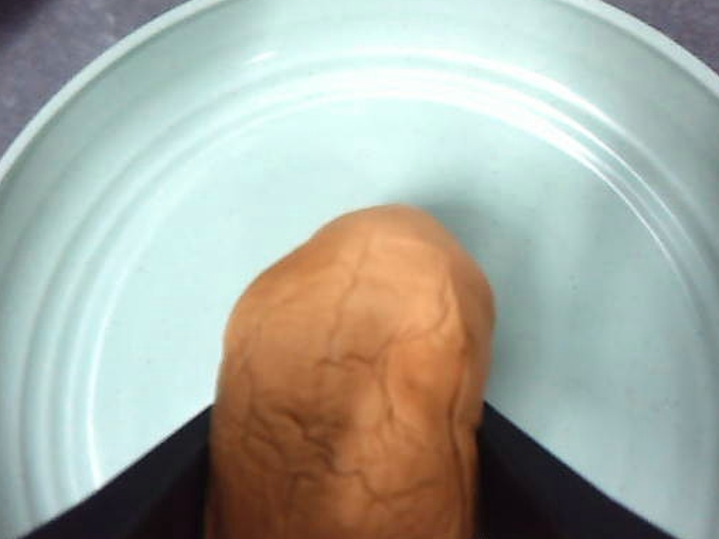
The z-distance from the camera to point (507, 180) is 6.0 in.
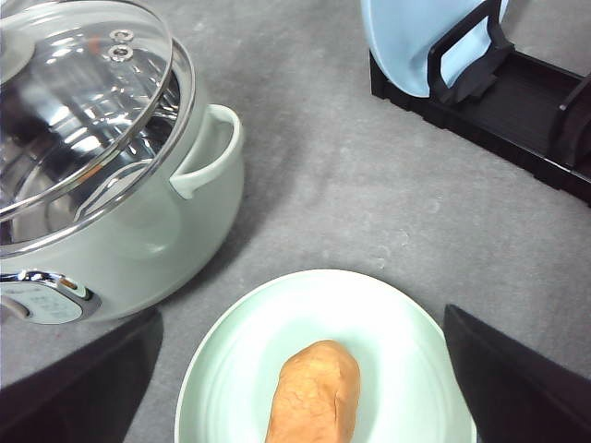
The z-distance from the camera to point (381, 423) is 11.3 in.
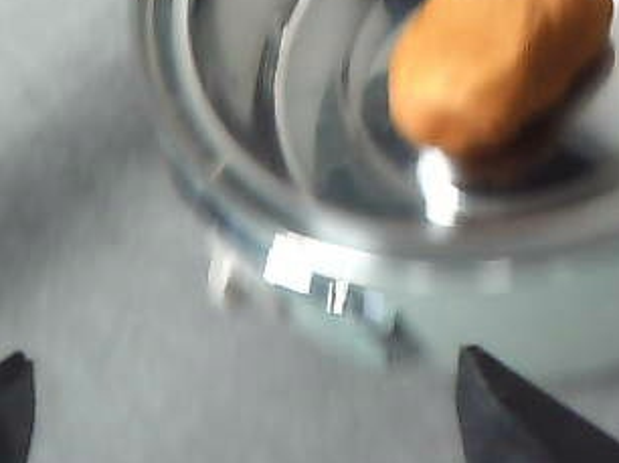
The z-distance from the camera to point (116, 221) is 18.1 in.
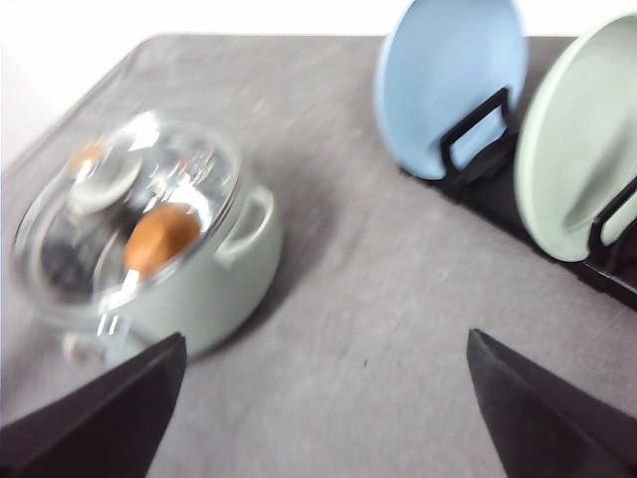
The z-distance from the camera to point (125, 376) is 3.8 in.
